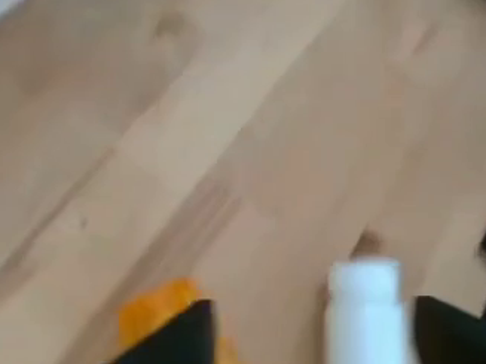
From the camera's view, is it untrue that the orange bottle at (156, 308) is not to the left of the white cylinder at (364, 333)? yes
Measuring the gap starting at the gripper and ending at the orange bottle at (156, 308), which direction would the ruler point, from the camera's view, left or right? left
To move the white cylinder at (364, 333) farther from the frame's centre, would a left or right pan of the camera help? left
